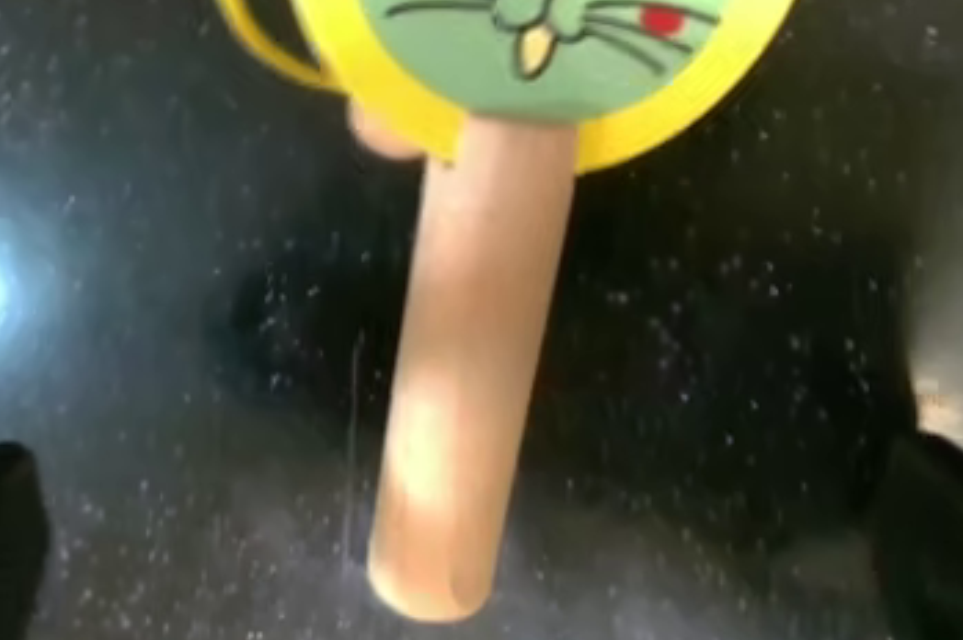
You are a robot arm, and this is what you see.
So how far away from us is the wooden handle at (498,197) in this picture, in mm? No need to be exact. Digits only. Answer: 83
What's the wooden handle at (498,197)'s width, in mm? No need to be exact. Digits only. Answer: 13
